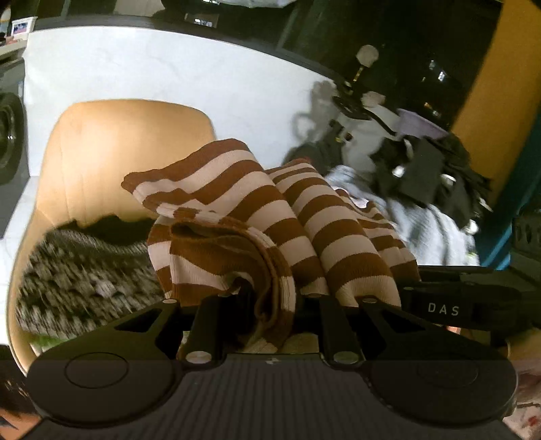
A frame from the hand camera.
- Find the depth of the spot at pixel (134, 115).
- 45.7 cm.
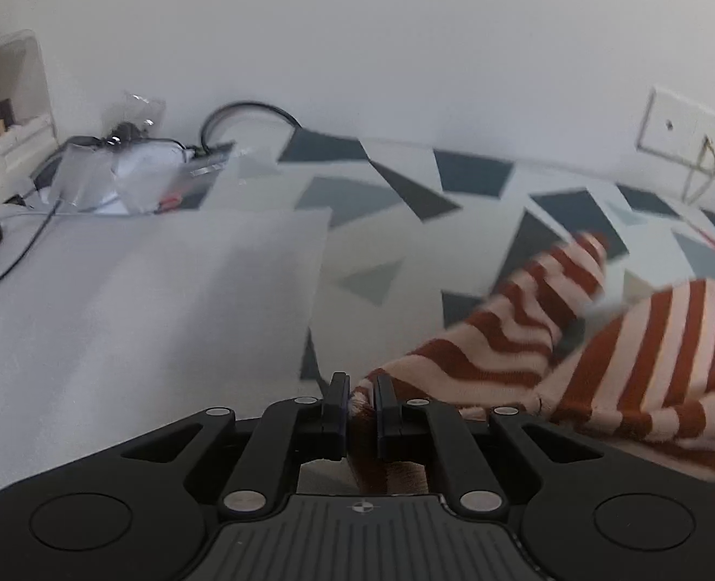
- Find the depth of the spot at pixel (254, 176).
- 41.8 cm.
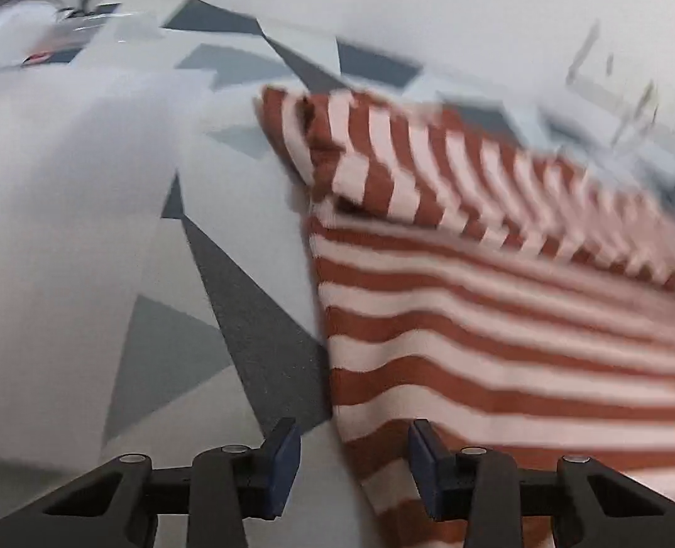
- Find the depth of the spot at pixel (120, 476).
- 8.3 cm.
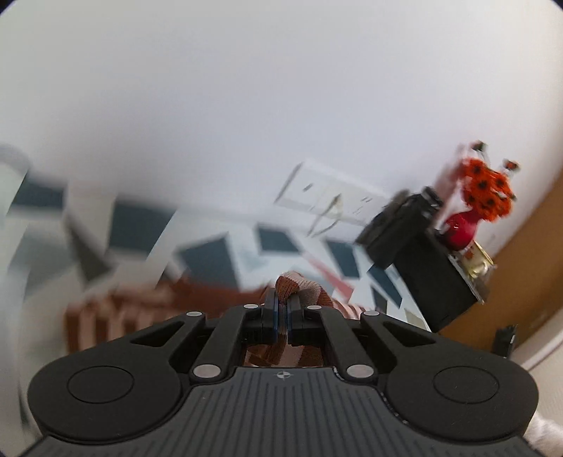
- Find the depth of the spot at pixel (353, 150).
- 47.7 cm.
